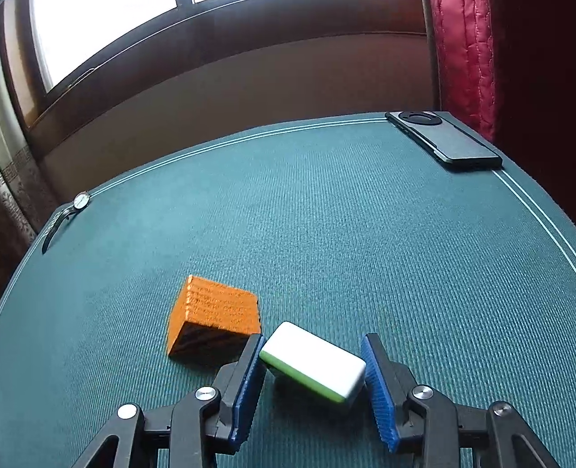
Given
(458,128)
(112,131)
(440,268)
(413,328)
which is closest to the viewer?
(413,328)

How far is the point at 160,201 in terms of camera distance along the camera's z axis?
285mm

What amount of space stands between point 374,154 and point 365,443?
25.3cm

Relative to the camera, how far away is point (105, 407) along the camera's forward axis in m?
0.119

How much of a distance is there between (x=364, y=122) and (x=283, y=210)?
0.211 metres

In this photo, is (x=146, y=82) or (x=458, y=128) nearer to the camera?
(x=458, y=128)

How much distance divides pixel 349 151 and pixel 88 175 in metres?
0.705

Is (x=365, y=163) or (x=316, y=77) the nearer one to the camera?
(x=365, y=163)

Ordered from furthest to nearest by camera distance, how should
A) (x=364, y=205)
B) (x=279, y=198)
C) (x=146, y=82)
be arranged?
(x=146, y=82), (x=279, y=198), (x=364, y=205)

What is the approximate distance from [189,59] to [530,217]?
0.603 m

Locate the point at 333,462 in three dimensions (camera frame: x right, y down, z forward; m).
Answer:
(0.017, 0.094, 0.084)

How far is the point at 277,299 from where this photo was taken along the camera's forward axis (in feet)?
0.511

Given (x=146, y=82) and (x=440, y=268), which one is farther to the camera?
(x=146, y=82)

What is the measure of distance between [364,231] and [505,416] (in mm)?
146

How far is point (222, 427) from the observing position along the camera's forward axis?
2.46 inches

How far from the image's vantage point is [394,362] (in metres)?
0.086

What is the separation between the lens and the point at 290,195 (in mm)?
233

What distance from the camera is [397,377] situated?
3.06 inches

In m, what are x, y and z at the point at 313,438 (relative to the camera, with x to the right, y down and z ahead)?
(0.009, 0.087, 0.094)

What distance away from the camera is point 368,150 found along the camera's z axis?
0.276 meters

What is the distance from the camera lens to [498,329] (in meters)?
0.108

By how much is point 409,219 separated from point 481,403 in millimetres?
133

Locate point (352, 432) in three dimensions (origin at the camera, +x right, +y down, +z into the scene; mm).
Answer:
(26, 84, 93)
